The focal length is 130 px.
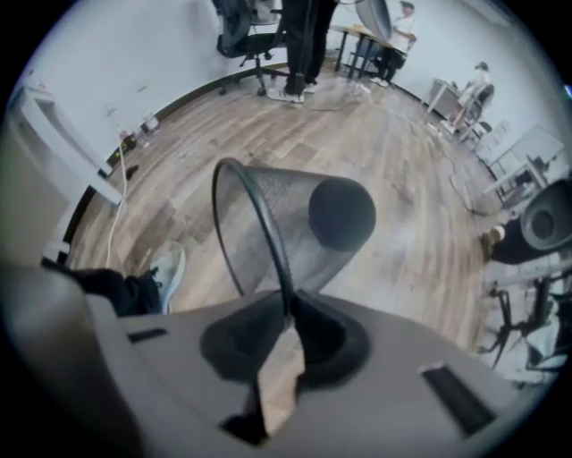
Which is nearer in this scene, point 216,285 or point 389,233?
point 216,285

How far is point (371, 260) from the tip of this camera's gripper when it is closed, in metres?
0.388

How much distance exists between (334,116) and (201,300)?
1.123 meters

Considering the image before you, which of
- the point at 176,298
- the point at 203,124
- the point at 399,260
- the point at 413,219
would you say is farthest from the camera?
the point at 203,124

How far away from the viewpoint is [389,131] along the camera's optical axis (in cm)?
70.7

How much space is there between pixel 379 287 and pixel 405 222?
0.957 feet

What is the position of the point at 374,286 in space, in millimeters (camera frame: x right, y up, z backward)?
(264, -191, -350)

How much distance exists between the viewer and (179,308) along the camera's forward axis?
11.77 inches

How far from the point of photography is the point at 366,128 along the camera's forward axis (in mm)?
677

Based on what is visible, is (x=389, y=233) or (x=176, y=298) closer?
(x=176, y=298)

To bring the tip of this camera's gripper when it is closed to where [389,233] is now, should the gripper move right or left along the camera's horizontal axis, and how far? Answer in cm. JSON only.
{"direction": "right", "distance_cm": 36.8}

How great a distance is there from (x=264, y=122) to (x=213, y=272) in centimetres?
74.9

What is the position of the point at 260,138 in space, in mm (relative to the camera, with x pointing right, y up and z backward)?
(-136, 411, -566)

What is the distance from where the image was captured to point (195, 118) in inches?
25.78

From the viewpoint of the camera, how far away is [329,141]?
22.86 inches

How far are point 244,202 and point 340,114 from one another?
885 millimetres

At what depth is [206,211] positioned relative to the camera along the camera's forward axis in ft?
1.369

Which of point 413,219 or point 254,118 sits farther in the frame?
point 254,118

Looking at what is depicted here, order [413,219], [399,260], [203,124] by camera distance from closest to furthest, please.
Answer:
1. [399,260]
2. [413,219]
3. [203,124]

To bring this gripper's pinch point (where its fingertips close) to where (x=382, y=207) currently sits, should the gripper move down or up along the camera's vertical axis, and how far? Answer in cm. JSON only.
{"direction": "up", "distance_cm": 11.8}

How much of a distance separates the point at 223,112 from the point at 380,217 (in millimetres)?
1071

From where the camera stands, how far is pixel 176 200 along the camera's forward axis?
1.402 ft

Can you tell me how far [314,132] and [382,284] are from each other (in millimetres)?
726

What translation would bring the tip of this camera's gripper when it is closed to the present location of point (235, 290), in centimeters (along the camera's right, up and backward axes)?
(-14.2, -12.9, -22.9)

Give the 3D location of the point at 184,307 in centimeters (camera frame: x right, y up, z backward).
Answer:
(-31.3, -24.7, -30.2)

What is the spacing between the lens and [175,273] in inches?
12.27

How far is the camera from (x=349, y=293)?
34.2 cm
